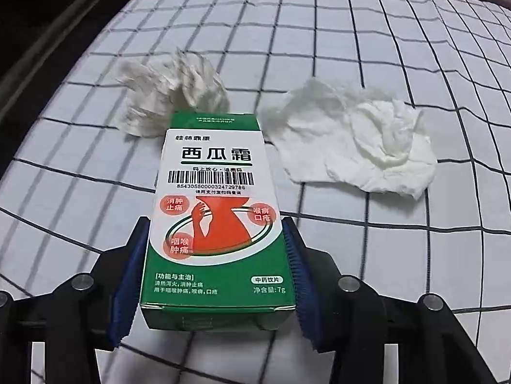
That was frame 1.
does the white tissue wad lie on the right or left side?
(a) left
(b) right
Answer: (b)
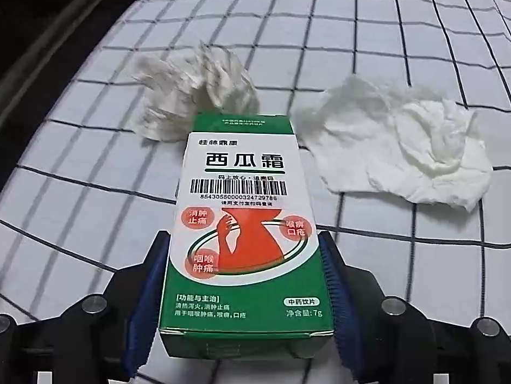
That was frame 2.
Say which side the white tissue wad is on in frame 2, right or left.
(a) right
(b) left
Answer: (a)
